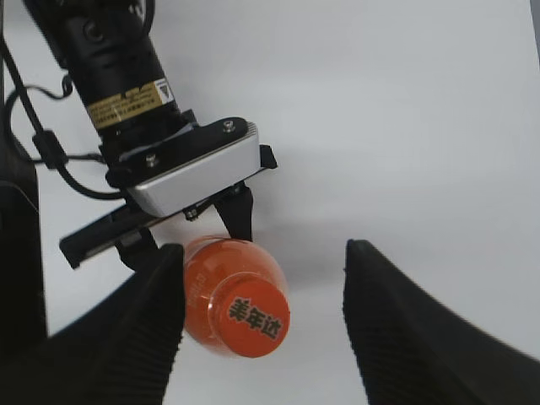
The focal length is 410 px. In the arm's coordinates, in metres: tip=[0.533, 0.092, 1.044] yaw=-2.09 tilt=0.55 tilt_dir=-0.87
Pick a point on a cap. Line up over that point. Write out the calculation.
Cap: pixel (255, 315)
Where the gripper would land: (227, 251)
Gap right in the image ≈ 0.005 m
Gap up in the image ≈ -0.021 m
Image right, in the arm's axes = (cos(yaw), sin(yaw)) = (cos(-2.09), sin(-2.09)) = (-0.496, -0.868)
Image up, in the arm's axes = (-sin(yaw), cos(yaw)) = (0.868, -0.496)
Move = gap right · image right + gap up · image up = 0.005 · (-0.496, -0.868) + (-0.021) · (0.868, -0.496) = (-0.021, 0.006) m
New position = tip + move = (0.533, 0.092) + (-0.021, 0.006) = (0.512, 0.098) m
Distance to move = √((-0.021)² + 0.006²) = 0.022 m
Already lined up (within 0.02 m)? 0.022 ≥ 0.02, so no
